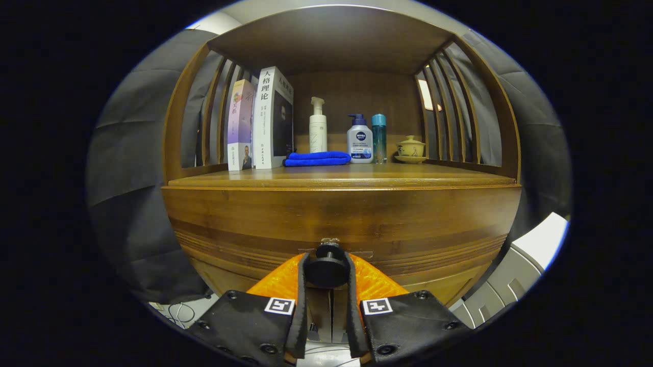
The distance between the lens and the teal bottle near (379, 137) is 37.6 cm.
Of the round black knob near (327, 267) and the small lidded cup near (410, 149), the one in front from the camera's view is the round black knob.
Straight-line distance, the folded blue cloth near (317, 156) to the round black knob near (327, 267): 26.2 cm.
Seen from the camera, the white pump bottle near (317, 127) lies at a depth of 36.8 cm.
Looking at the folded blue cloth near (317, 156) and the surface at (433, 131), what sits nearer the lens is the folded blue cloth near (317, 156).
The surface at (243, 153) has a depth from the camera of 30.3 cm.
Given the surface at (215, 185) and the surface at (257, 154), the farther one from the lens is the surface at (257, 154).
